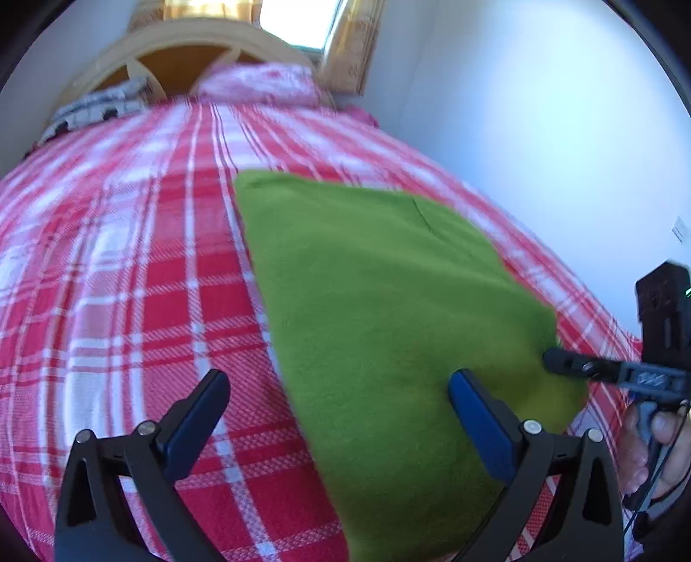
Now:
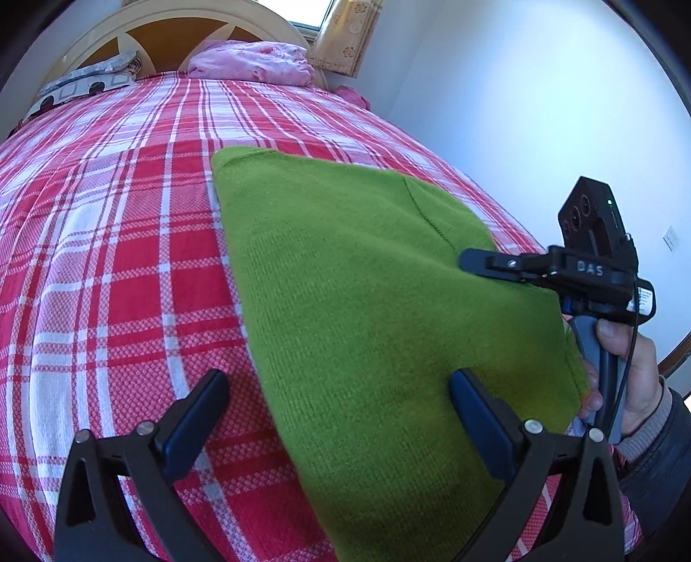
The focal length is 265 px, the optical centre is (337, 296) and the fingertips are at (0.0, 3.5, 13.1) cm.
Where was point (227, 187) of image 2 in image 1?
[246, 212]
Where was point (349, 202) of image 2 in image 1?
[362, 220]
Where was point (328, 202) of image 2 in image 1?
[342, 222]
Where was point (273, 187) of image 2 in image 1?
[290, 209]
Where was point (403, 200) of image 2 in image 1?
[412, 217]
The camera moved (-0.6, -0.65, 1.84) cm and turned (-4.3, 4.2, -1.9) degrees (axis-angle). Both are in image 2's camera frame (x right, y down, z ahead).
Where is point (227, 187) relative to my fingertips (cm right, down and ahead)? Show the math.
Match in image 1: (246, 212)
Lens distortion: too large to triangulate
Estimated depth ≈ 16.2 cm
Right of the camera ≈ -7.7 cm
Down from the camera ≈ -7.5 cm
Offset = (right, down, depth) - fingertips = (-7.7, -7.5, 16.2) - (0.0, 3.5, 13.1) = (-7.7, -11.0, 3.1) cm
Would closing now pinch that exact spot? no
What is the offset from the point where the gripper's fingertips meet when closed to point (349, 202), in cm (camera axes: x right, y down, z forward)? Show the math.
Match in image 1: (362, 220)
Lens distortion: small
With the camera's turn undone = (362, 220) rotated by (4.3, -4.2, 1.9) degrees = (346, 199)
Shift in x = 346 - 349 = -3 px, too small to triangulate
Estimated depth ≈ 17.2 cm
Right of the camera ≈ 0.8 cm
Down from the camera ≈ -6.4 cm
Offset = (right, down, depth) - fingertips = (0.8, -6.4, 17.2) - (0.0, 3.5, 13.1) = (0.8, -9.9, 4.1) cm
Would closing now pinch that exact spot? no
